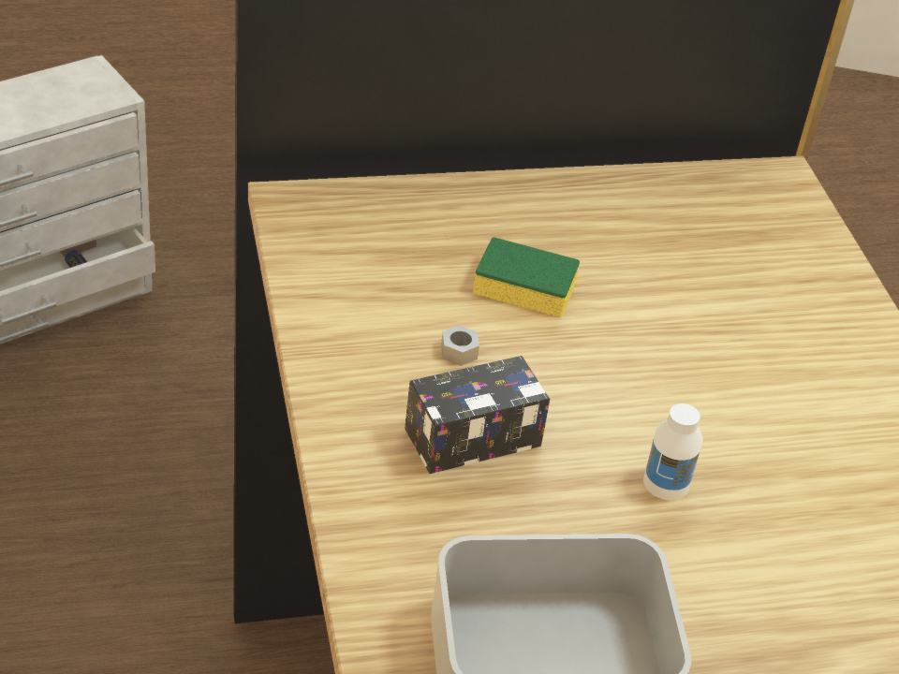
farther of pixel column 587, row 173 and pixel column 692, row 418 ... pixel column 587, row 173
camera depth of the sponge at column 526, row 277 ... 1.79 m
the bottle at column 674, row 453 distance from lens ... 1.56 m
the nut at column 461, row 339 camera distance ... 1.75 m
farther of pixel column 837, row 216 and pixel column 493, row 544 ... pixel column 837, row 216
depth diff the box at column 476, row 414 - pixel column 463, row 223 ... -0.34 m
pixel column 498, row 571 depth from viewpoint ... 1.47 m
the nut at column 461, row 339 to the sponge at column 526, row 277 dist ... 0.11 m
